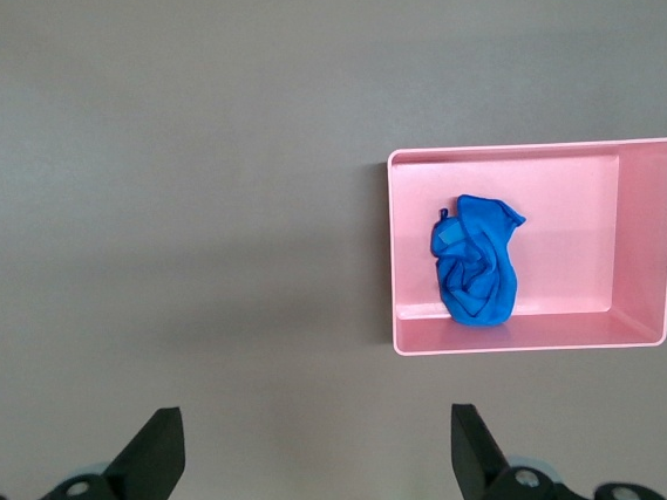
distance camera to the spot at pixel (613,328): 56.6 cm
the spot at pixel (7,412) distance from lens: 68.9 cm
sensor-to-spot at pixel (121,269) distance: 64.0 cm
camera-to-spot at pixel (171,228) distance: 62.5 cm
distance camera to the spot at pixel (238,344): 64.9 cm
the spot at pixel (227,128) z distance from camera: 59.7 cm
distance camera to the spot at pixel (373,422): 65.7 cm
